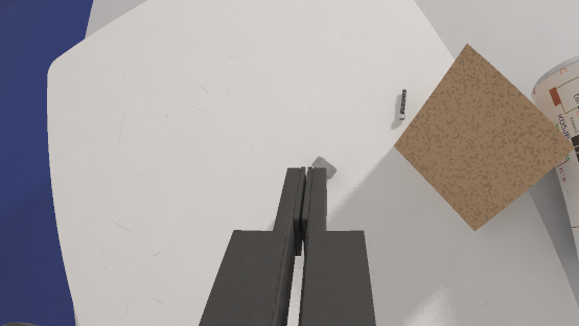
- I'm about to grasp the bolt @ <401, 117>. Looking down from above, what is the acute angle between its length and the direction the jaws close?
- 80°
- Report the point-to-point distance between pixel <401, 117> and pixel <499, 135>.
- 0.072 meters
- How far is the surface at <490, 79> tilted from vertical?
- 35°
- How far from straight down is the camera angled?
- 19°
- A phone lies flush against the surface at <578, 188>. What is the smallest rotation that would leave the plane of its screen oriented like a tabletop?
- 76°
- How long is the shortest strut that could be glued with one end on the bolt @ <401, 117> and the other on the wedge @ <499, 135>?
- 0.008 meters
